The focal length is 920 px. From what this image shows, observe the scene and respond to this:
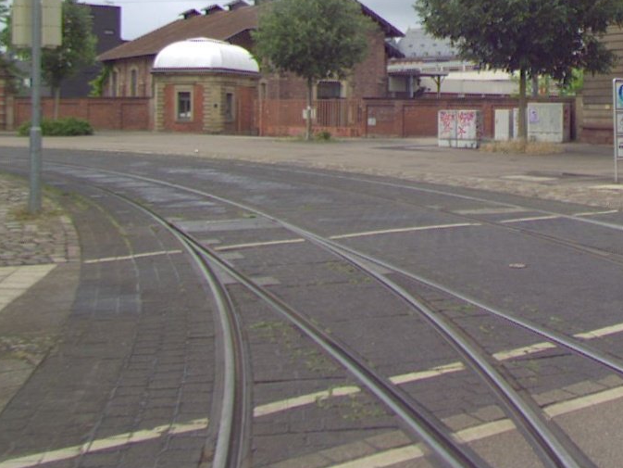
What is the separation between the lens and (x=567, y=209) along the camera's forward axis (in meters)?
14.4

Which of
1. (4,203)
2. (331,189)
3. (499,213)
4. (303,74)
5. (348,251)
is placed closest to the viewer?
(348,251)

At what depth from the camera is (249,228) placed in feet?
41.0

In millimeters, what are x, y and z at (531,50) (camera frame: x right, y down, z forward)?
(7513, -5955, 30334)

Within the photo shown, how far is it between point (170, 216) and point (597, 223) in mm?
6231

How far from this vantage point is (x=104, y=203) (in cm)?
1645

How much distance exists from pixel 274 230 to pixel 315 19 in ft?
92.3

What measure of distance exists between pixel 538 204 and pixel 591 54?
18.8m

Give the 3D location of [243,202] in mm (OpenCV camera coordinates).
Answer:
(-1122, -536, 16194)

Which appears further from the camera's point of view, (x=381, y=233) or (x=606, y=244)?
(x=381, y=233)

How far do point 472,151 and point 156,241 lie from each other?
24.8 meters

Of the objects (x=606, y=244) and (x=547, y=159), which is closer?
(x=606, y=244)

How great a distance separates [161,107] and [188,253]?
4223 cm

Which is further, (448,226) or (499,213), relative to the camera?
(499,213)

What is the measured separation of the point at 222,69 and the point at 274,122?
4.02 metres

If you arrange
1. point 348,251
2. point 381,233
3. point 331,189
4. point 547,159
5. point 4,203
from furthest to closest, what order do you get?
point 547,159 > point 331,189 > point 4,203 > point 381,233 > point 348,251

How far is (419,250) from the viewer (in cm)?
1014

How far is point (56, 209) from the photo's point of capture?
1524 cm

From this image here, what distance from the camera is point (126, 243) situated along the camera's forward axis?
37.3ft

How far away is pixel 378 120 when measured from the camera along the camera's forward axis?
46.6 metres

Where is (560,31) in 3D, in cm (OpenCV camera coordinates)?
(830, -644, 2941)

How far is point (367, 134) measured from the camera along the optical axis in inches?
1855

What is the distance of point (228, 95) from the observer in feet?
169
